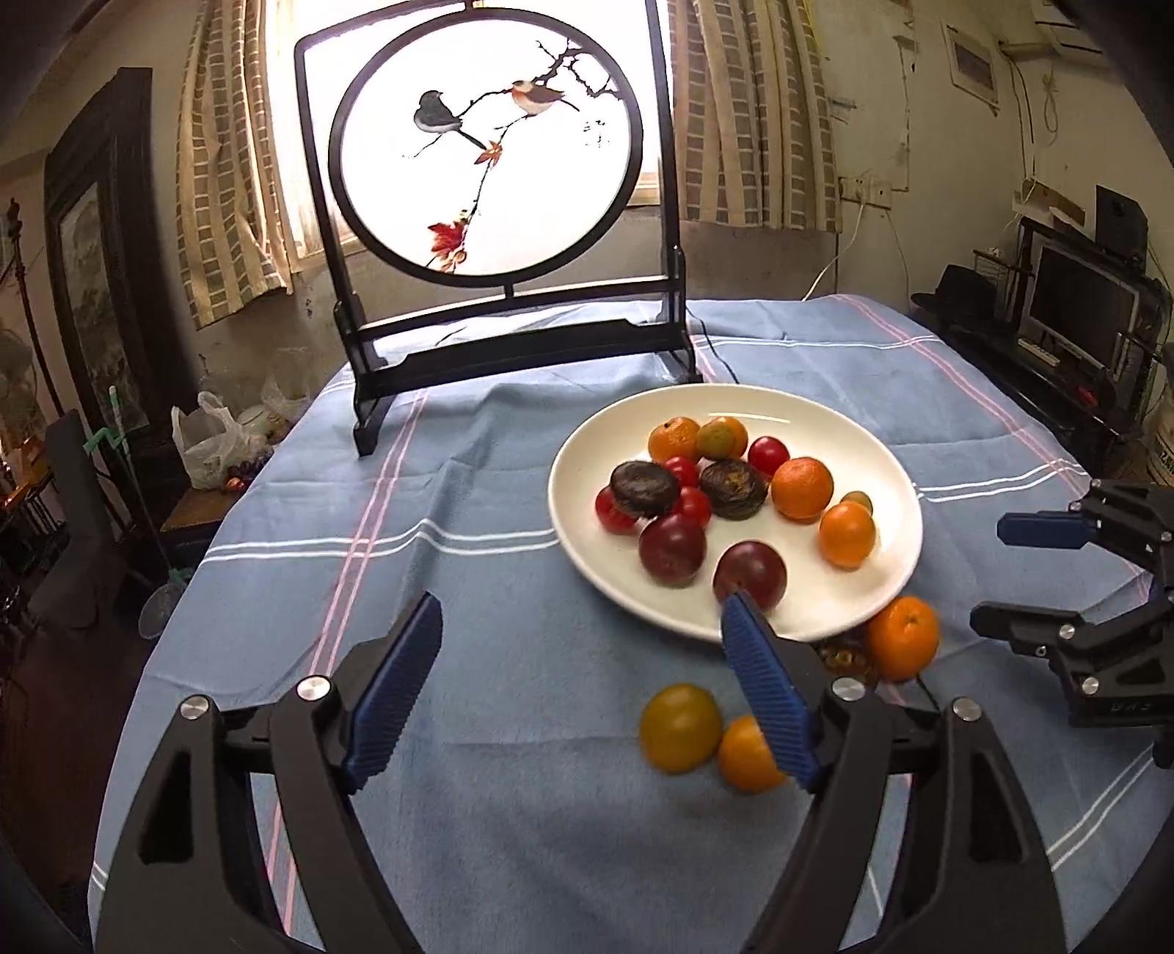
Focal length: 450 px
The red fruit at (613, 518) is placed, relative to the white plate at (825, 601), to the left in this shot.
Given the location of the dark fruit at (670, 541), the move that brings the white plate at (825, 601) there in camera terms is 9.5 centimetres to the left, 3.7 centimetres up and 0.9 centimetres forward.
